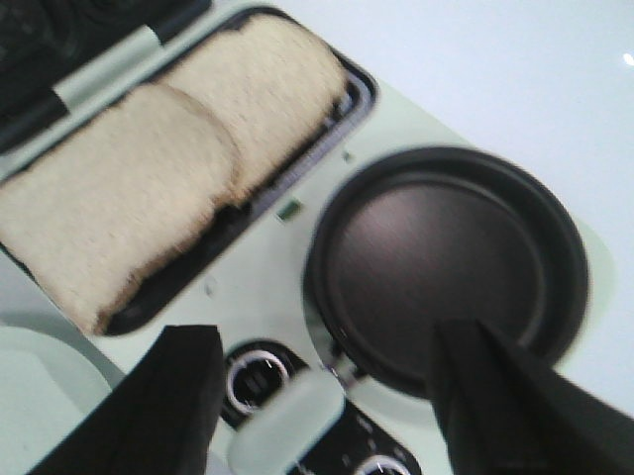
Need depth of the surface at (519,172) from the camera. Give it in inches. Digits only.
11.9
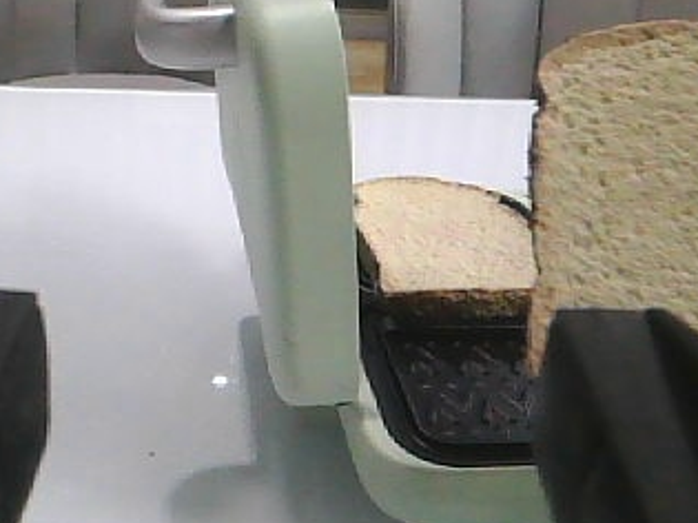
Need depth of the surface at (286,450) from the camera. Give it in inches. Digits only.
21.0
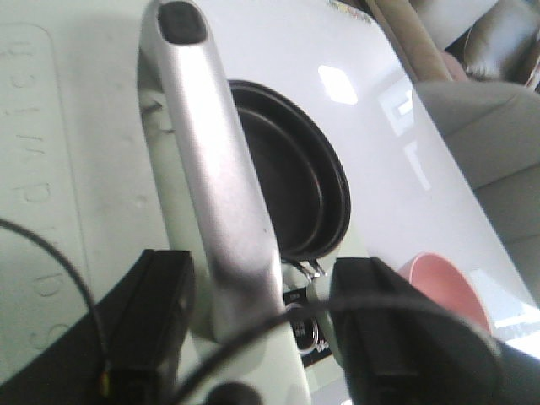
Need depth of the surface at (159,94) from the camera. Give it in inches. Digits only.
7.8
